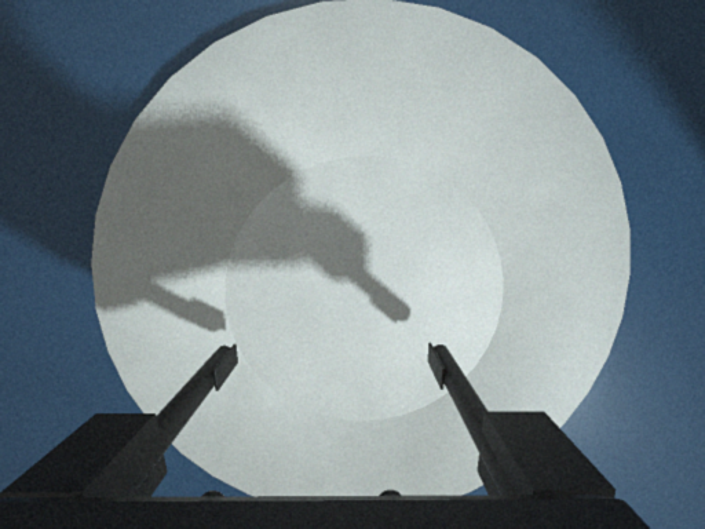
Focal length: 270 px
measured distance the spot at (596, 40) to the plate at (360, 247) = 0.15 m
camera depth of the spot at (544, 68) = 0.11 m
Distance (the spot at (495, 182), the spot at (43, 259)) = 0.23 m
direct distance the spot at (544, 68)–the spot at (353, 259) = 0.12 m
